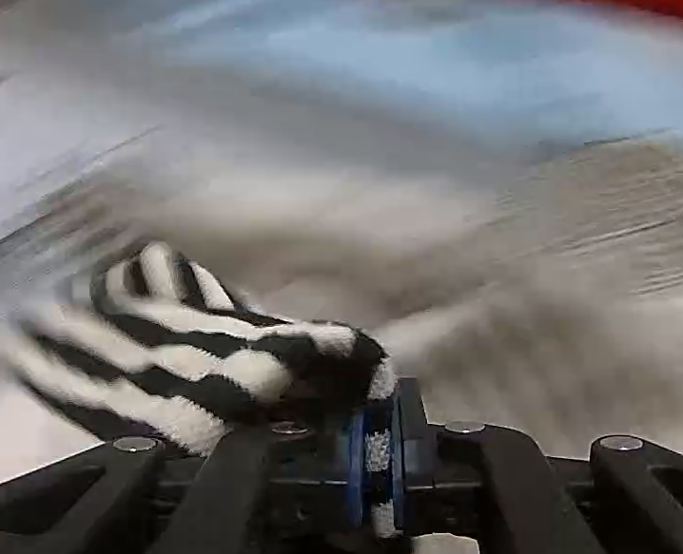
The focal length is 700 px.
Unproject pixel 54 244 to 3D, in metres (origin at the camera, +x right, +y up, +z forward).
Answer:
(-0.213, 0.022, 0.509)

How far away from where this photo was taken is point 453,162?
0.64 metres

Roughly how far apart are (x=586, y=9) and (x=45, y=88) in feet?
1.89

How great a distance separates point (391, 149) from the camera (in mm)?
654

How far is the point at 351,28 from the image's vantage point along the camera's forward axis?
78.1cm

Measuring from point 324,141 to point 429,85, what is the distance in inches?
5.34

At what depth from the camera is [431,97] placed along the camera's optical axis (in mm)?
706

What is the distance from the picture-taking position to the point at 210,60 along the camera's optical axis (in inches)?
31.60

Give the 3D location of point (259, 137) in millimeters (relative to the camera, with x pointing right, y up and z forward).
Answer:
(-77, 129, 663)

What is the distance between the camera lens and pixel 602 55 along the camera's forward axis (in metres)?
0.63

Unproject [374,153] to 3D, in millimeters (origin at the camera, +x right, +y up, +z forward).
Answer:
(29, 111, 647)

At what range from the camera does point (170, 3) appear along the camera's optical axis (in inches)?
32.84

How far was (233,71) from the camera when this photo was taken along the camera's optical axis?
30.93 inches

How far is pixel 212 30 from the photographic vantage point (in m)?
0.82
